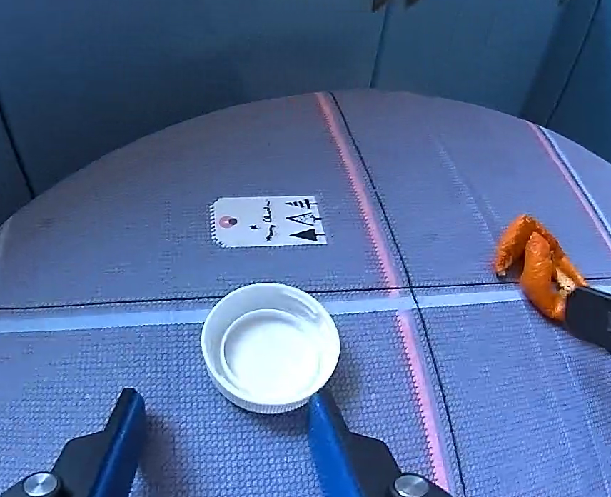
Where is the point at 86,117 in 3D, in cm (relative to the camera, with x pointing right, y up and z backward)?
(-12.8, 8.3, -23.5)

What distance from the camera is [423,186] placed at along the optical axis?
20.6 centimetres

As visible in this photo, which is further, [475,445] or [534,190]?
[534,190]

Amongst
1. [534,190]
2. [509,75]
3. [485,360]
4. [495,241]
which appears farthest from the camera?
[509,75]

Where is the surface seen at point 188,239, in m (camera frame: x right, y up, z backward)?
(-0.044, 0.004, -0.163)

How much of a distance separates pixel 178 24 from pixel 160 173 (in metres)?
0.122

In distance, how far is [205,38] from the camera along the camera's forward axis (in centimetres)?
26.6

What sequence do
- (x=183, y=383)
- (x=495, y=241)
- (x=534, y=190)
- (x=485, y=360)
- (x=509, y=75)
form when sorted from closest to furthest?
(x=183, y=383), (x=485, y=360), (x=495, y=241), (x=534, y=190), (x=509, y=75)

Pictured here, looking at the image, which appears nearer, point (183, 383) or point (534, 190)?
point (183, 383)

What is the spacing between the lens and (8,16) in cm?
15.8

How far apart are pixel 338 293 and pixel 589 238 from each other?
15.8cm

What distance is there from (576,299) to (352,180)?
109 millimetres

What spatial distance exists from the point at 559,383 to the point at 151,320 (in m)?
0.157

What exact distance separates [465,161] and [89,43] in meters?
0.213

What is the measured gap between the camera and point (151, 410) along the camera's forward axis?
0.391 ft

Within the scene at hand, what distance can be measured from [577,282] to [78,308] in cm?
20.2

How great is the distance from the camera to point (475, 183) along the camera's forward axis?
0.707 ft

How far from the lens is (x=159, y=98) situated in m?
0.269

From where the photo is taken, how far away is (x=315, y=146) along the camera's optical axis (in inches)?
8.32

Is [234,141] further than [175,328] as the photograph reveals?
Yes

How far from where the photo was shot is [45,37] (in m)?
0.182

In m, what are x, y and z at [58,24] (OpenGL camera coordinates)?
(-0.121, 0.123, -0.184)

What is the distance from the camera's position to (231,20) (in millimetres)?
271
